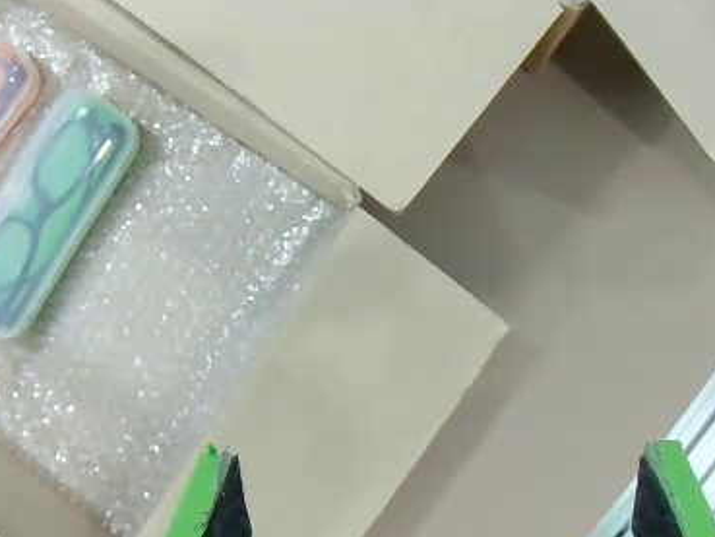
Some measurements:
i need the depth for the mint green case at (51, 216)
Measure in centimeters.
40.5 cm.

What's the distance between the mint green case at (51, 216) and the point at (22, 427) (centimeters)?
It's about 14.1 cm.

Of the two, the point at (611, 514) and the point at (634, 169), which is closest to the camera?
Looks like the point at (634, 169).

